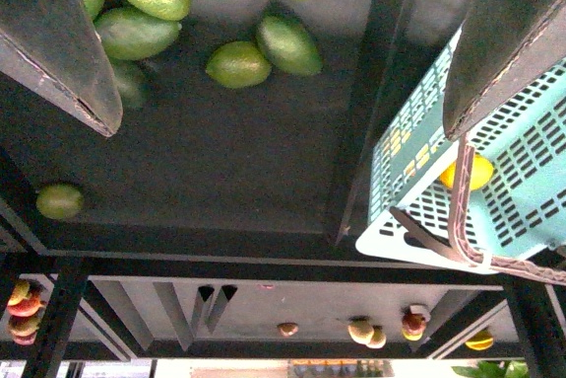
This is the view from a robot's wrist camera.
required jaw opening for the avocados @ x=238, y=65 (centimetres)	6.9
